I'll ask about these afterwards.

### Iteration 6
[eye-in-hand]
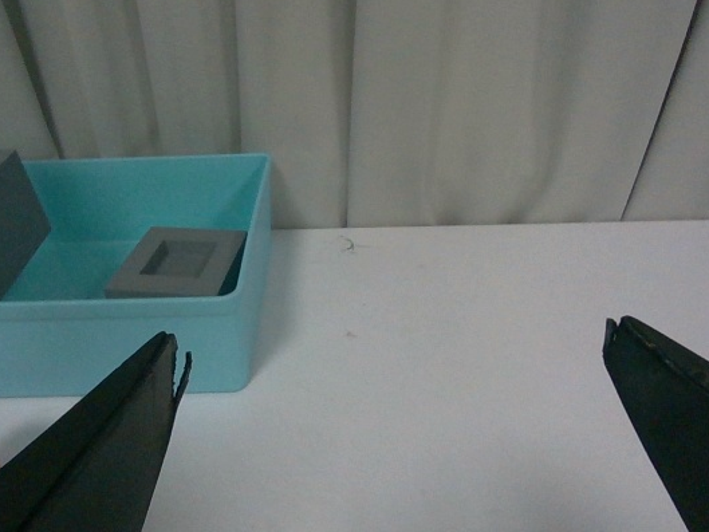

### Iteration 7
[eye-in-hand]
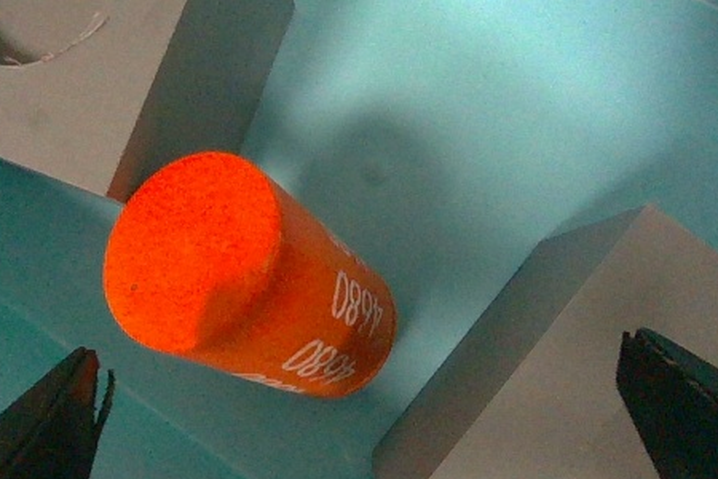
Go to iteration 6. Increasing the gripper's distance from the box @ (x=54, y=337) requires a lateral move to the right.
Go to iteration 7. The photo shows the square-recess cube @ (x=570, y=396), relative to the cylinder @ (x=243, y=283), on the right.
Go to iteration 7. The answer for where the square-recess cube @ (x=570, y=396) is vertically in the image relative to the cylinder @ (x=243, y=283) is down.
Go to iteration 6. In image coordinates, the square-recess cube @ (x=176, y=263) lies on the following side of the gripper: left.
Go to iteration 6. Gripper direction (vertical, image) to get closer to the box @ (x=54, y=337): down.
